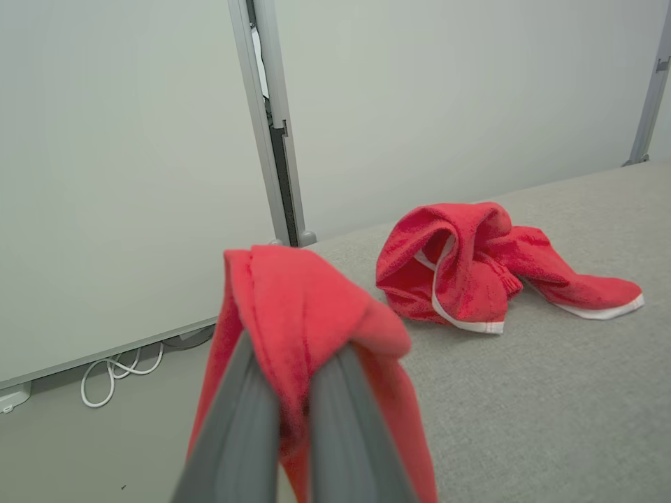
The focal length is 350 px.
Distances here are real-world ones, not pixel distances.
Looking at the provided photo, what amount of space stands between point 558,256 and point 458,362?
0.554 ft

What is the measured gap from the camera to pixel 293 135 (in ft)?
2.276

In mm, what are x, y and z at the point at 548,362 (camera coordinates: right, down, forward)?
(166, 87, 283)

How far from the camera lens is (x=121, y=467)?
58.6 centimetres

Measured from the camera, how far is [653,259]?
37.7 cm

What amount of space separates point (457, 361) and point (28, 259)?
762 mm

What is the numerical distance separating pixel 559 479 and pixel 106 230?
2.434ft

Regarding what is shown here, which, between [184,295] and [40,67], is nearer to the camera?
[40,67]

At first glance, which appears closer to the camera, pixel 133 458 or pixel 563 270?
pixel 563 270

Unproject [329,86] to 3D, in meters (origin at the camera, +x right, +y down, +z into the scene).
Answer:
(-0.013, -0.328, 0.675)

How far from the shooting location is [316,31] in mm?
620

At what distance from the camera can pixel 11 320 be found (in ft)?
2.056

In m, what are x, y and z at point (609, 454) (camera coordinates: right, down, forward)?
(0.172, 0.127, 0.224)

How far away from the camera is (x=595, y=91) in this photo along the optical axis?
36.37 inches

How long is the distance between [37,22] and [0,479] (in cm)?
82.7

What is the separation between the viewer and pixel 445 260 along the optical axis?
0.916 ft

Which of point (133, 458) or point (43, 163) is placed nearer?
point (43, 163)

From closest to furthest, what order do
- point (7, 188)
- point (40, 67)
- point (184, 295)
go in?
point (40, 67) → point (7, 188) → point (184, 295)

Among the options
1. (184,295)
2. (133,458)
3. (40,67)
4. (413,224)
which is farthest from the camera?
(184,295)

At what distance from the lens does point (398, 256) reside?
0.297 m

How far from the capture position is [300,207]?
0.777 m

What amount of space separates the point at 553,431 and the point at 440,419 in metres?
0.072

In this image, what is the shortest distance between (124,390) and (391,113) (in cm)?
86.5
